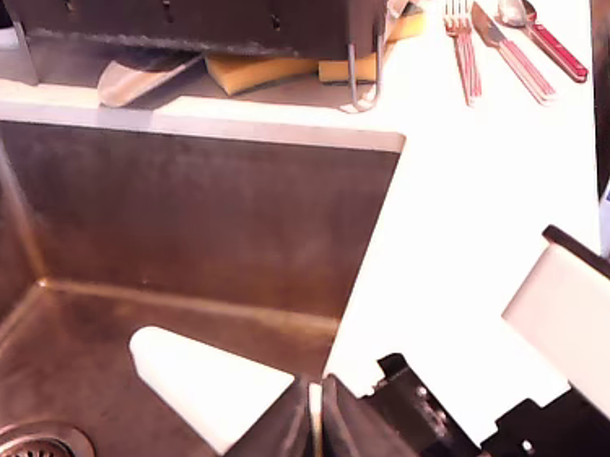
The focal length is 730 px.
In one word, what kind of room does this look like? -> Kitchen
Estimate the distance that separates the brushed steel sink near (166, 230) and the point at (322, 451). Use cm. -> 58.7 centimetres
The point at (413, 4) further away than the point at (344, 114)? -> yes
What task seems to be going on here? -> Handling a white object at the sink
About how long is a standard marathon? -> A standard marathon is about 42 kilometres, or a little over 26 miles, long.
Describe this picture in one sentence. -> A robot gripper reaches over a metal sink with a white object in it, next to a white counter with a fork, a knife and a spoon at the top right and yellow sponges under a dark rack.
